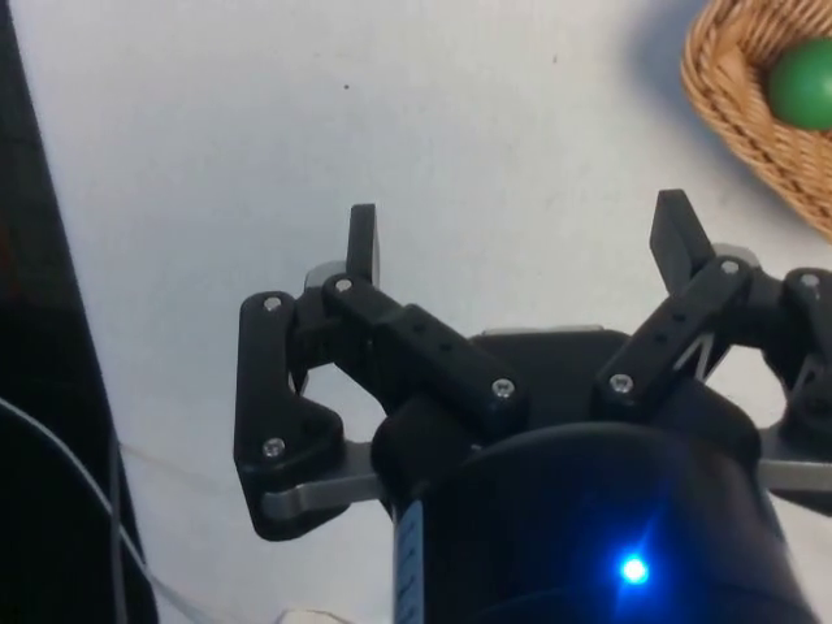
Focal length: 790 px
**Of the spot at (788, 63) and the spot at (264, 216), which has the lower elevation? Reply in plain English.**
Of the spot at (788, 63) and the spot at (264, 216), the spot at (264, 216) is lower.

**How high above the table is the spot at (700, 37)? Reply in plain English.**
The spot at (700, 37) is 6.1 cm above the table.

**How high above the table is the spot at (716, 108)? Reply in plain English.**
Measured up from the table, the spot at (716, 108) is at 6.1 cm.

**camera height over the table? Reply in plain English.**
The camera is 42.5 cm above the table.

